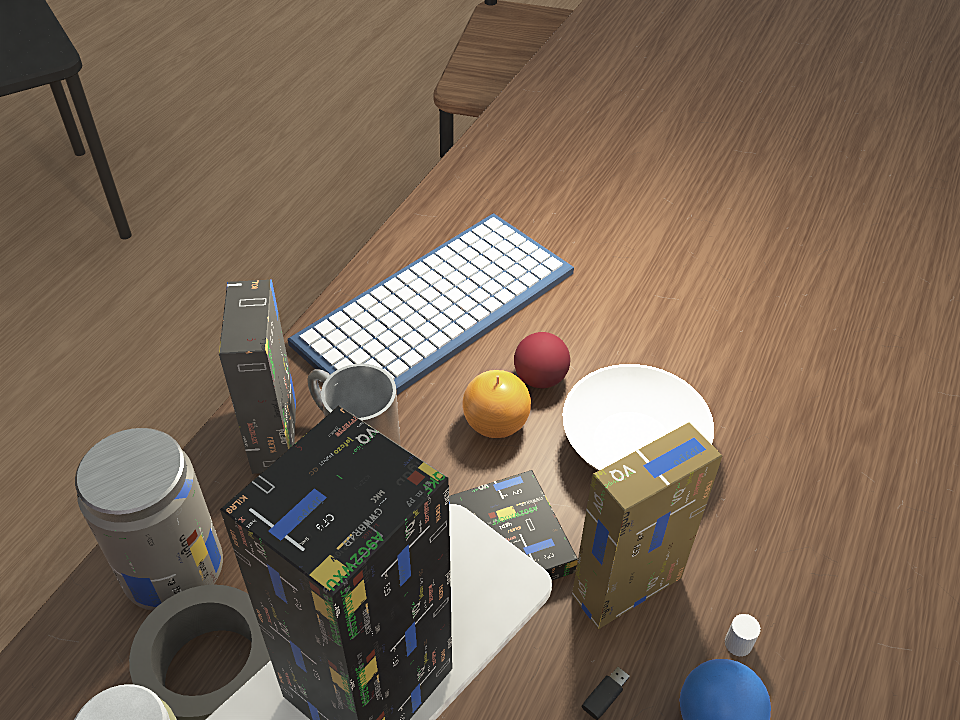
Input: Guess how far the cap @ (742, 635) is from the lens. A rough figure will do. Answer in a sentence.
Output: It's about 77 centimeters away.
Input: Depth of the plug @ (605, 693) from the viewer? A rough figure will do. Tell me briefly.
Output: Estimated at 76 centimeters.
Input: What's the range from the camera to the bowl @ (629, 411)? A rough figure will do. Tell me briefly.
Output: About 95 centimeters.
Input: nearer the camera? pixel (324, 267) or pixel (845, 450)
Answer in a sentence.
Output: Pixel (845, 450) sits closer.
